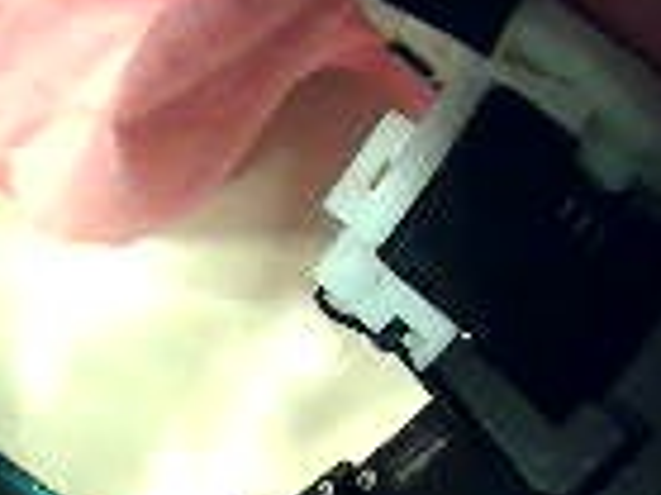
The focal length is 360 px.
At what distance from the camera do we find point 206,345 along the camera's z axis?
0.225m

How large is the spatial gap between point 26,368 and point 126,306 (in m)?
0.119

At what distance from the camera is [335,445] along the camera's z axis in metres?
0.232

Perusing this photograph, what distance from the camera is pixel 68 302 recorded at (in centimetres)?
21.6

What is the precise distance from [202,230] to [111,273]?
7.5 centimetres

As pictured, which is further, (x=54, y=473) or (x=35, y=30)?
(x=54, y=473)

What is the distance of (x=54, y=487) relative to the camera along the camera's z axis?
212mm

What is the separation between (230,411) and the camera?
22.6 cm

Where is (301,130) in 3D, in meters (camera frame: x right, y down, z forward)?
(-0.016, -0.075, 0.231)

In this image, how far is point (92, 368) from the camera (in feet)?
0.712

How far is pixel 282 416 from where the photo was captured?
22.9 cm

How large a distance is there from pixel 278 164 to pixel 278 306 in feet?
0.303

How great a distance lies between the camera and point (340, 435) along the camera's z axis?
0.764ft

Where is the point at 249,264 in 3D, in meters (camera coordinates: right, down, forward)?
(-0.051, 0.010, 0.228)

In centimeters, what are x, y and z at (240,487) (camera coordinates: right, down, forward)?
(-5.8, 18.0, 22.7)

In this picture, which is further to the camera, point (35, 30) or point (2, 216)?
point (2, 216)

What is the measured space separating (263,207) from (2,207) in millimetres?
219

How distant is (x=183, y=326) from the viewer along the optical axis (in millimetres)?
224

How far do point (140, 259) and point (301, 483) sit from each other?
0.202 meters

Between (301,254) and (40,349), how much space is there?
0.727 ft
